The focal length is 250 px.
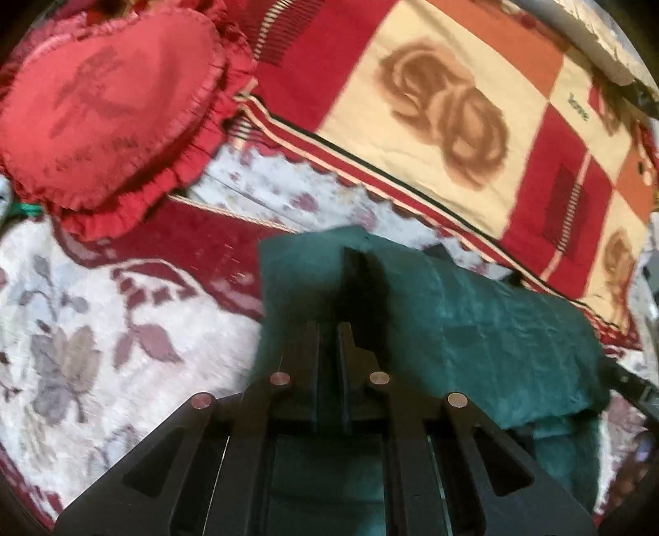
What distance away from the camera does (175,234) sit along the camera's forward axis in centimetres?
26.7

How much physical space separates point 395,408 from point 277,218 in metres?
0.28

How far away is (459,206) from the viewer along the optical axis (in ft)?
0.90

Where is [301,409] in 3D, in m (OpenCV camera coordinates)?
(-0.007, 0.041, 0.068)

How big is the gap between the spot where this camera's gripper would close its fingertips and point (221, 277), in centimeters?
16.4

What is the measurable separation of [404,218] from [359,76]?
18.4 cm

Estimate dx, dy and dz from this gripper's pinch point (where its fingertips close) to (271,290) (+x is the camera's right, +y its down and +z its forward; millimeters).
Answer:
(-41, -20, 60)

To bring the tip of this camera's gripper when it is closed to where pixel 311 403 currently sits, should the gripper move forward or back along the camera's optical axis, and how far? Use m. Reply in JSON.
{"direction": "back", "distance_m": 0.060}

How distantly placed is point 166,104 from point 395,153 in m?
0.28

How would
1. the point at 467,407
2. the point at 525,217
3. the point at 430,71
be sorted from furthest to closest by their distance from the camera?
1. the point at 525,217
2. the point at 430,71
3. the point at 467,407

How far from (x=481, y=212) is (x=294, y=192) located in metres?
0.24

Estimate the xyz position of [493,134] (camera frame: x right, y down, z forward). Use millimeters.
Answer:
(220, -179, 245)

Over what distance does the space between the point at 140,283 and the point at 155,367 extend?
0.10 meters

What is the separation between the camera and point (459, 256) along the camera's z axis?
0.31 meters

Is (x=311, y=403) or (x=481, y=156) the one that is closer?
(x=311, y=403)

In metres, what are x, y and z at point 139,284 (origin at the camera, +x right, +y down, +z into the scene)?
(-0.200, 0.015, 0.221)

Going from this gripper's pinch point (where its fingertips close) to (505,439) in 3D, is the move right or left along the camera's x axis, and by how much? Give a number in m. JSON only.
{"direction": "right", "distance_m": 0.049}

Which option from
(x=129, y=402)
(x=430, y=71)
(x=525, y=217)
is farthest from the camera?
(x=525, y=217)

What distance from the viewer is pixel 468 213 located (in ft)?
0.90

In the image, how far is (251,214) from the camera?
30.8 cm

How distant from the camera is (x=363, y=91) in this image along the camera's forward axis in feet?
0.80

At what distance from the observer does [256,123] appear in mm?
260

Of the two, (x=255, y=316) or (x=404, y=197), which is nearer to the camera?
(x=255, y=316)

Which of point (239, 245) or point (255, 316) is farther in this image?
point (239, 245)

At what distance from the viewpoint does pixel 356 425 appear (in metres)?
0.07

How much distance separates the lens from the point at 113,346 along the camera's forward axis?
0.558 ft

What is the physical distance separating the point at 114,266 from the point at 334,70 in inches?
13.75
